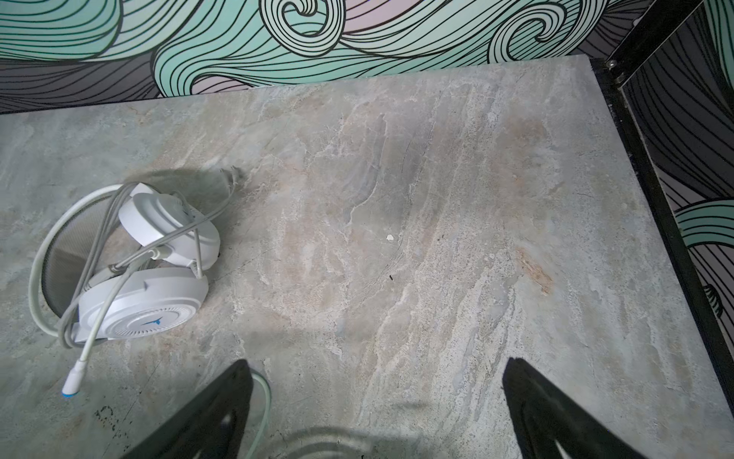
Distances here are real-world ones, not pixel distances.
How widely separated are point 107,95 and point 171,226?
1.289 ft

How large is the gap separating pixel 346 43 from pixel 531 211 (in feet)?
1.13

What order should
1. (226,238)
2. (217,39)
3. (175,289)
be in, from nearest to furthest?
(175,289)
(226,238)
(217,39)

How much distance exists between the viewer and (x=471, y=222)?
32.3cm

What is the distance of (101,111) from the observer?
430mm

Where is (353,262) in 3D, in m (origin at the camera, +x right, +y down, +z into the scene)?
(-0.029, 0.042, 0.318)

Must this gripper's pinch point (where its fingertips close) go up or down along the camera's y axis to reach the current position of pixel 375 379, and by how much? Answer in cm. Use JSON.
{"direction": "down", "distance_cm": 10.3}

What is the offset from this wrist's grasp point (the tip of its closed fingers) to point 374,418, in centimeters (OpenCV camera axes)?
(-0.2, 13.4, 16.9)

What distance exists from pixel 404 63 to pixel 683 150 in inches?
15.69

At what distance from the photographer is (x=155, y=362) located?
298mm

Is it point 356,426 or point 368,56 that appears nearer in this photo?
point 356,426

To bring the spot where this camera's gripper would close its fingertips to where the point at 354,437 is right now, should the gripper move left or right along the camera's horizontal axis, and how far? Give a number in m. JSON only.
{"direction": "left", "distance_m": 0.022}

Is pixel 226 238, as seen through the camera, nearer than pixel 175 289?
No

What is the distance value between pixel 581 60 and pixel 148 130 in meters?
0.68

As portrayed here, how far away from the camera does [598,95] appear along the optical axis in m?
0.37

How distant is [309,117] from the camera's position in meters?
0.40

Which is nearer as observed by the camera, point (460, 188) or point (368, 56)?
point (460, 188)

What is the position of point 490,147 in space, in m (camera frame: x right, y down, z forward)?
(0.155, -0.100, 0.355)

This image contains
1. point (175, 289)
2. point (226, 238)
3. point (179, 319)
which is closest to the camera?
point (175, 289)

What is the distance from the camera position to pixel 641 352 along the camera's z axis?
265 mm

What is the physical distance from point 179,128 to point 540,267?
54.6cm

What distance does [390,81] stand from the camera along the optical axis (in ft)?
1.33

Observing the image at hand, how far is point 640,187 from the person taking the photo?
32.2 cm

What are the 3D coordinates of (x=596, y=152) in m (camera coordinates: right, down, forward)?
(0.288, -0.091, 0.341)

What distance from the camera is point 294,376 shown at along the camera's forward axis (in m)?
0.28

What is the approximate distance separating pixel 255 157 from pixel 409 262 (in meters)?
0.26

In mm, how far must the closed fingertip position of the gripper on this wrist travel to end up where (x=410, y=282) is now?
215
